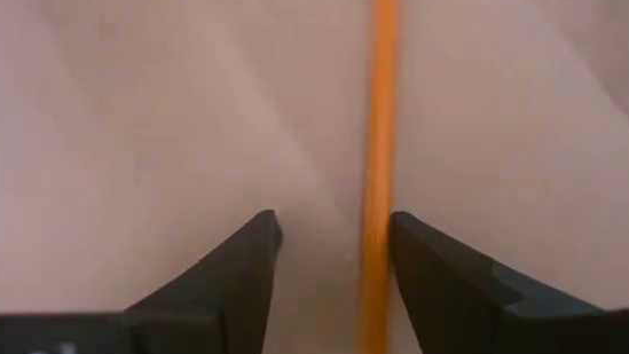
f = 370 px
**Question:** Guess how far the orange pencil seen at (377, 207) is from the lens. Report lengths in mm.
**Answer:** 105 mm

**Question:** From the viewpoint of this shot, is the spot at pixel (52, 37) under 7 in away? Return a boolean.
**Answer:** true

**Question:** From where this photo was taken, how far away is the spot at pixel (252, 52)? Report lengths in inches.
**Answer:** 4 in

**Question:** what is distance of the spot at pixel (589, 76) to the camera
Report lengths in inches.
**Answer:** 5 in

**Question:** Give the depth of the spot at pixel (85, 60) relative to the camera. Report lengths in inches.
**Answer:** 4 in

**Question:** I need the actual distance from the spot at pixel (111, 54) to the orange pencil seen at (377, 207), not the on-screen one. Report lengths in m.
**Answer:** 0.09 m

